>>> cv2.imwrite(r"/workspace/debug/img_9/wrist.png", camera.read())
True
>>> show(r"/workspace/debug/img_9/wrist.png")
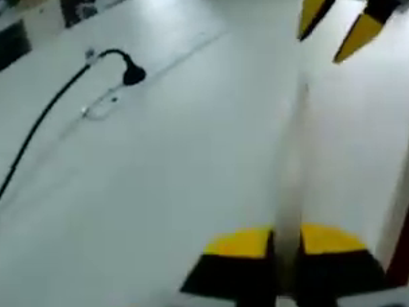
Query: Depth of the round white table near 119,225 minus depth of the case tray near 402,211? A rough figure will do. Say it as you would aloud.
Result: six centimetres
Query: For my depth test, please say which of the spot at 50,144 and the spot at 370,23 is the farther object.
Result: the spot at 50,144
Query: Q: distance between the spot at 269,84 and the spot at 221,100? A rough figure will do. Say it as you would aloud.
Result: six centimetres
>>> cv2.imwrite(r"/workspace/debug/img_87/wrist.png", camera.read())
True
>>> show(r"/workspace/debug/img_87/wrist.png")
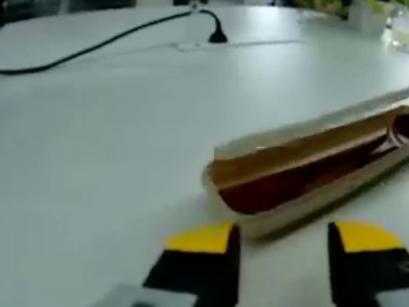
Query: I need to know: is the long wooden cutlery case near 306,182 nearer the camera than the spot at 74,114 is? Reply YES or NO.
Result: YES
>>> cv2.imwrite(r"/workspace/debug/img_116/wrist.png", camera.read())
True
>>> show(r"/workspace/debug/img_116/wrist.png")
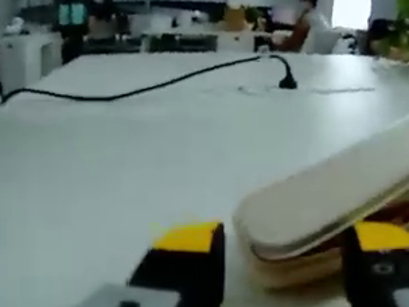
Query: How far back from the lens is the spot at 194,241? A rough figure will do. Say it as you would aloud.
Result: ten centimetres
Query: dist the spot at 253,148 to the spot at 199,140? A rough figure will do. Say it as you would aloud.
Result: six centimetres
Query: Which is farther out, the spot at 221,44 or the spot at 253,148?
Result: the spot at 221,44
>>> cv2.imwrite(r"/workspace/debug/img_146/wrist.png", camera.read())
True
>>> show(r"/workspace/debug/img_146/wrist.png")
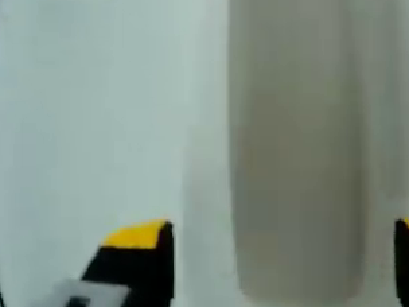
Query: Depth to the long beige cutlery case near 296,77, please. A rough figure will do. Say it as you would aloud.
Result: thirteen centimetres
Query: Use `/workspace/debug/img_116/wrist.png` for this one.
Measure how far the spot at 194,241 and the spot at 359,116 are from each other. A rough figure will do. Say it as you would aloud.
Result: thirty-five centimetres
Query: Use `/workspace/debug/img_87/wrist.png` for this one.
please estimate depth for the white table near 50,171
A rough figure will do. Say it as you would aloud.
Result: nineteen centimetres
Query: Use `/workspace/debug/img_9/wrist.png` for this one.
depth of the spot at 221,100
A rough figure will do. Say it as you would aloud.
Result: thirty-one centimetres
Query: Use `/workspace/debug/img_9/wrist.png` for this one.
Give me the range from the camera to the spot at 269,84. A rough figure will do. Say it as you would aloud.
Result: thirty-two centimetres
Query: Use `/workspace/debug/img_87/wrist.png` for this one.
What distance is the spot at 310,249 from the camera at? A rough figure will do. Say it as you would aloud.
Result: fourteen centimetres
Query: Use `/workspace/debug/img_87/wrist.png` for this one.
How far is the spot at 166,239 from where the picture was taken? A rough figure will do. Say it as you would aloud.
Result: fifteen centimetres
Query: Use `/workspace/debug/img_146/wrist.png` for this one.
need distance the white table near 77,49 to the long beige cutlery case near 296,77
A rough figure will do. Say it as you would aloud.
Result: fifteen centimetres
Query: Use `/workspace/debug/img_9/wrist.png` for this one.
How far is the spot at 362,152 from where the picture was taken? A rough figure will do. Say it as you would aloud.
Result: twenty-one centimetres
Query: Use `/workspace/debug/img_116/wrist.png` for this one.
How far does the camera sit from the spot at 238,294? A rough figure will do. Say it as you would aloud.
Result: thirteen centimetres
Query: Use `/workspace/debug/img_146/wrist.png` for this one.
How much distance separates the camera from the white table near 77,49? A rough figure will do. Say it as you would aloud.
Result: eighteen centimetres
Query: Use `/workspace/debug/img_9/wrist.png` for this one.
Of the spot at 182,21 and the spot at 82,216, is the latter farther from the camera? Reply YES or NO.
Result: NO
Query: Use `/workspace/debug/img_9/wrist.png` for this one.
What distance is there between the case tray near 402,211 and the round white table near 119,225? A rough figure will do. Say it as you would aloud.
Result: twenty-two centimetres
